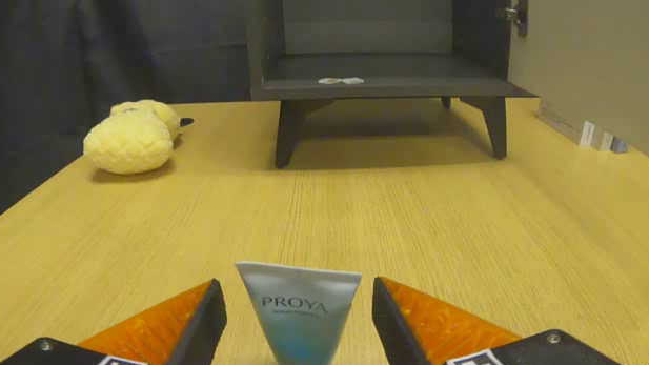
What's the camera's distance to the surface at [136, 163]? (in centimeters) 45.8 cm
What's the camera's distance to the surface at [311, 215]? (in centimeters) 39.4 cm
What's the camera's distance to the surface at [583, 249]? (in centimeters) 28.9 cm
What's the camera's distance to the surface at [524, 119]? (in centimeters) 61.5 cm
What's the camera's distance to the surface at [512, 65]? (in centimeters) 40.0 cm
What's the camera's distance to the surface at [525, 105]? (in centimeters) 68.8 cm
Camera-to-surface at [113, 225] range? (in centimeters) 37.4 cm
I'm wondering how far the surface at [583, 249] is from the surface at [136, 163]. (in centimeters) 59.4 cm
